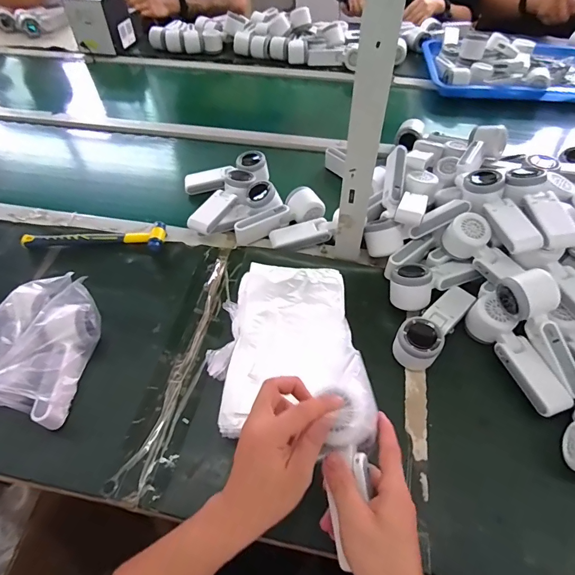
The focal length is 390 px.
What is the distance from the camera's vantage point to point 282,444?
0.332 metres

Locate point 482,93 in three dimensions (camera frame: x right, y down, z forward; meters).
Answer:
(0.487, -0.485, 0.984)

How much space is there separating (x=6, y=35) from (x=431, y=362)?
165.4 centimetres

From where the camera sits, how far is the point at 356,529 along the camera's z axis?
0.322 metres

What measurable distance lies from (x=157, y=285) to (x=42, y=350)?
0.195 metres

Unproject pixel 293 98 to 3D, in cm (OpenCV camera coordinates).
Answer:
(3.0, -102.2, 212.2)

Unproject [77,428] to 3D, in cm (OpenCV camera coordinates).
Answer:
(-31.6, 21.3, 59.2)

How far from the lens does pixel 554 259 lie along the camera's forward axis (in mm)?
547

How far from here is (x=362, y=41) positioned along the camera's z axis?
1.315ft

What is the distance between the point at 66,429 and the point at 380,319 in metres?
0.501

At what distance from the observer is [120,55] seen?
1.195 meters

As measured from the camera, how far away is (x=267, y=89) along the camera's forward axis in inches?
78.56

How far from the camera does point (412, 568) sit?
0.308 metres

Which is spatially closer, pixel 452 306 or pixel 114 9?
pixel 452 306

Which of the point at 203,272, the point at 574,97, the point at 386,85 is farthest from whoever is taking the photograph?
the point at 574,97

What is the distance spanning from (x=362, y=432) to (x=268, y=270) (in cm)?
28.1

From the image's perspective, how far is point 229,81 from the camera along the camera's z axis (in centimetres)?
177.6

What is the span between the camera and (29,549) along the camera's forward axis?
1.817 feet

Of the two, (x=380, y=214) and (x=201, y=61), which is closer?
(x=380, y=214)

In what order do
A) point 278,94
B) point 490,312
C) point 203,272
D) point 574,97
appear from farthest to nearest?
point 278,94, point 574,97, point 203,272, point 490,312

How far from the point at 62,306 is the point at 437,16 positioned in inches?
55.23

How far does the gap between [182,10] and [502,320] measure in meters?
1.409
